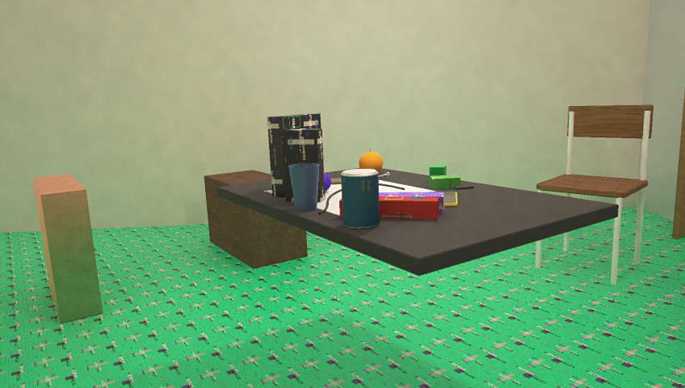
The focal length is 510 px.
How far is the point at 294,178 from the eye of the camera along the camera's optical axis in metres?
1.153

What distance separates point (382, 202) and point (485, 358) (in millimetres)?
1075

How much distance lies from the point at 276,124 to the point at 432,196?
46.1 centimetres

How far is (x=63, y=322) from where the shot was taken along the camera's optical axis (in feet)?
7.549

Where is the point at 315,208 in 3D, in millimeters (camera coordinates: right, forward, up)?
(-63, 1179, -35)

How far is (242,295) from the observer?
2545mm

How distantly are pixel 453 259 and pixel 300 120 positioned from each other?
65.3 cm

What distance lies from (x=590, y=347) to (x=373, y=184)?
1.390m

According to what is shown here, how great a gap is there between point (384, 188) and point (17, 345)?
173.6 cm

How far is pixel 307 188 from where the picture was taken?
3.782 ft

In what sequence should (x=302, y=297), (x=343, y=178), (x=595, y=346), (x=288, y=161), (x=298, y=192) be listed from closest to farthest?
(x=343, y=178) < (x=298, y=192) < (x=288, y=161) < (x=595, y=346) < (x=302, y=297)

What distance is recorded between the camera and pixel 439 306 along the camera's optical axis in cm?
231.7

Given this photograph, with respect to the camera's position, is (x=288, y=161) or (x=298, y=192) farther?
(x=288, y=161)

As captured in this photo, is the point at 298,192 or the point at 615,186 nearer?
the point at 298,192

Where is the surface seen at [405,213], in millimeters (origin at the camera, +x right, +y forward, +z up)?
(130, 1056, -41)

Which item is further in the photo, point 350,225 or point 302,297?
point 302,297

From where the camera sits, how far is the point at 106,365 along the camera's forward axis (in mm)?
1912

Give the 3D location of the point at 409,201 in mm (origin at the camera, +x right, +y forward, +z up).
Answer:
(139, 1049, -16)

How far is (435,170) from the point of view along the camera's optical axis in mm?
1483

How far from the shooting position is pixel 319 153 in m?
1.250

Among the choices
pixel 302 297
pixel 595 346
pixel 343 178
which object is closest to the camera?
pixel 343 178

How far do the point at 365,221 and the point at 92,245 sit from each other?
179.4cm

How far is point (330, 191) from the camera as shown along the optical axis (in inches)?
55.39
